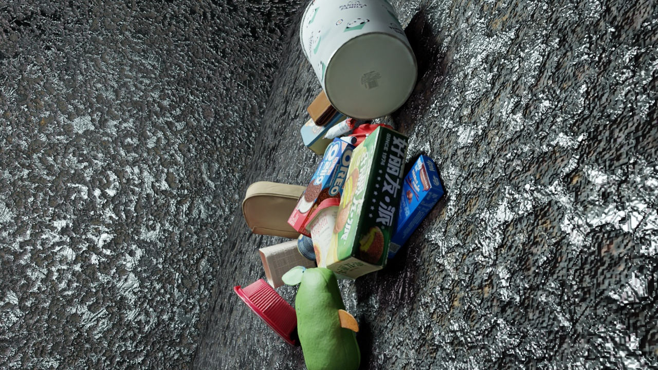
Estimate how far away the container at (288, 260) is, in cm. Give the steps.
Edges: (270, 285), (313, 260)
Real size ≈ 11.9 cm
Size in the image = √((313 - 270)² + (285 - 260)²) = 50 px
Focal length ≈ 470 px
Depth = focal length · real size / size in the image = 470 · 11.9 / 50 = 111.9 cm
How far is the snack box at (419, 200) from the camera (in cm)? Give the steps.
Edges: (440, 180), (388, 256)
Real size ≈ 14.9 cm
Size in the image = √((440 - 388)² + (256 - 180)²) = 92 px
Depth = focal length · real size / size in the image = 470 · 14.9 / 92 = 76.1 cm
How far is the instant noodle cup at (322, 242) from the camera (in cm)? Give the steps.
Edges: (323, 200), (338, 278)
Real size ≈ 14.9 cm
Size in the image = √((338 - 323)² + (278 - 200)²) = 79 px
Depth = focal length · real size / size in the image = 470 · 14.9 / 79 = 88.6 cm
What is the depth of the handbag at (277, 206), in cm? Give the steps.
Edges: (242, 201), (294, 208)
Real size ≈ 13.2 cm
Size in the image = √((294 - 242)² + (208 - 201)²) = 52 px
Depth = focal length · real size / size in the image = 470 · 13.2 / 52 = 119.3 cm
